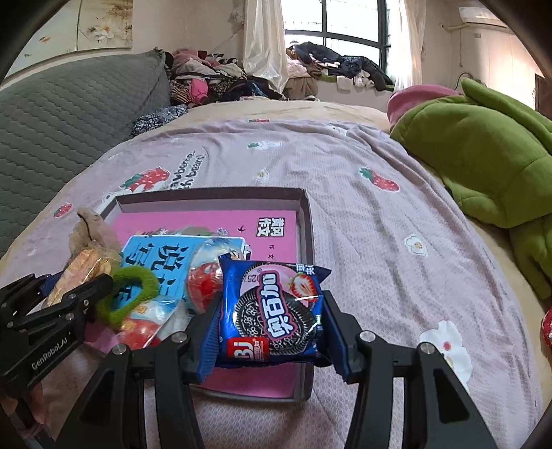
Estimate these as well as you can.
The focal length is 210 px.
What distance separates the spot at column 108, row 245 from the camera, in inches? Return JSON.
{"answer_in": 7.2}
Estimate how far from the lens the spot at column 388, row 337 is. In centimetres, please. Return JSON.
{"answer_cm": 15.0}
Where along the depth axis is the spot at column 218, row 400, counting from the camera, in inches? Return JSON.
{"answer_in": 4.8}
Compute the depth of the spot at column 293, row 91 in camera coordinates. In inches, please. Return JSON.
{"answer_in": 73.5}
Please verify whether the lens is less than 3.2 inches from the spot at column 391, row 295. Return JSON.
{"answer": false}
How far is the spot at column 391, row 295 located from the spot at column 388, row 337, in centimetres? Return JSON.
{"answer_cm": 4.4}
